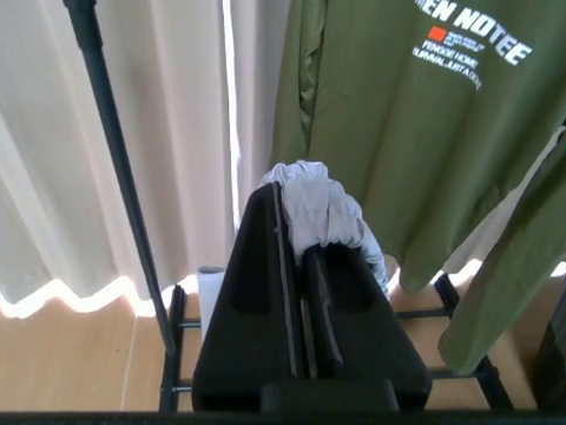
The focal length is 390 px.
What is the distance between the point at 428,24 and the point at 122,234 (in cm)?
73.7

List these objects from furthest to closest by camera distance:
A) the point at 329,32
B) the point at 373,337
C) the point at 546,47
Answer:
the point at 329,32 > the point at 546,47 > the point at 373,337

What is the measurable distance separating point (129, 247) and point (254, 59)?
542 mm

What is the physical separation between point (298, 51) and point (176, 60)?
0.673ft

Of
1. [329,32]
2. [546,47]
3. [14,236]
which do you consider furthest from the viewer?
[14,236]

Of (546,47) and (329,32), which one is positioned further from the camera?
(329,32)

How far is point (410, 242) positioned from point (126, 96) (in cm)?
53.6

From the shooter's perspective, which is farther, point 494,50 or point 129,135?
point 129,135

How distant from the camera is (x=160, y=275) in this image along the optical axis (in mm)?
1001

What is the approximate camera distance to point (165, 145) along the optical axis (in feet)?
2.514

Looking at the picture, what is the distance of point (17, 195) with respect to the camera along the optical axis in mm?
784

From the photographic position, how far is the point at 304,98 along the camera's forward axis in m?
0.661

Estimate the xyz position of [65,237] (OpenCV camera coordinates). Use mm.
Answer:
(-489, 57, 836)

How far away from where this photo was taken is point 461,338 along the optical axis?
2.039 ft

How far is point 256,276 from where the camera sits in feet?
0.295

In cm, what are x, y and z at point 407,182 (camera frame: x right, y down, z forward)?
(17.6, -4.3, 56.7)

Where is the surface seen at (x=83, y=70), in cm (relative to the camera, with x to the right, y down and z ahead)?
(-31.4, -22.3, 58.5)

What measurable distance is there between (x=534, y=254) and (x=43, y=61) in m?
0.751

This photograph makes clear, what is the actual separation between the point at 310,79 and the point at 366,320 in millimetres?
598

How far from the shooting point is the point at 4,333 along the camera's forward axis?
0.939 metres

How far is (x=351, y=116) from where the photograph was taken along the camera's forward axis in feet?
1.937

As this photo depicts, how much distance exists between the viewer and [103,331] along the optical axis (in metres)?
0.961

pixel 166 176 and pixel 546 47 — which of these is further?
pixel 166 176
